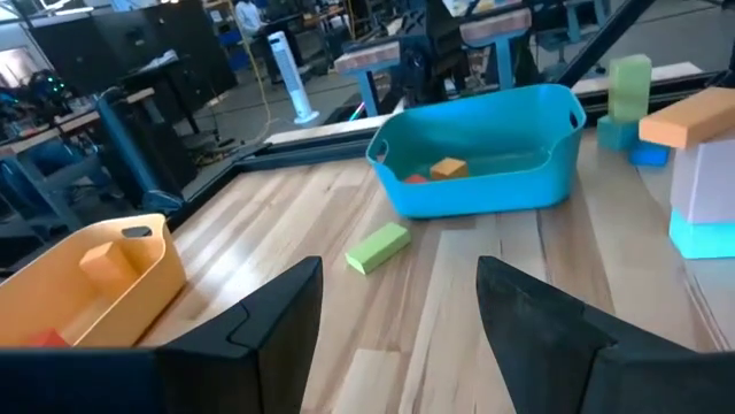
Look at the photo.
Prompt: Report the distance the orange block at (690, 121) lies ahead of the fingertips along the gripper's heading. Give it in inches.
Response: 5.1 in.

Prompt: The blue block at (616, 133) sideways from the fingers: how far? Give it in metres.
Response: 0.257 m right.

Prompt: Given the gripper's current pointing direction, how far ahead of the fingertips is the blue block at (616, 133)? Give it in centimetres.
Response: 31.1 cm.

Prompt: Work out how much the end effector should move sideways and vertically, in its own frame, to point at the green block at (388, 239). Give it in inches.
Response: 0.3 in right, 3.8 in down.

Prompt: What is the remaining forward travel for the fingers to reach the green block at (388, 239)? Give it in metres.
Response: 0.235 m.

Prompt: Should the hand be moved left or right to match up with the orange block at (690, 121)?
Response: Right.

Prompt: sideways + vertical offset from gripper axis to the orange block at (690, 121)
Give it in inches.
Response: 7.1 in right, 1.2 in up.

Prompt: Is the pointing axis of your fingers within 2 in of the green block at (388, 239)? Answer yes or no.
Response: No.

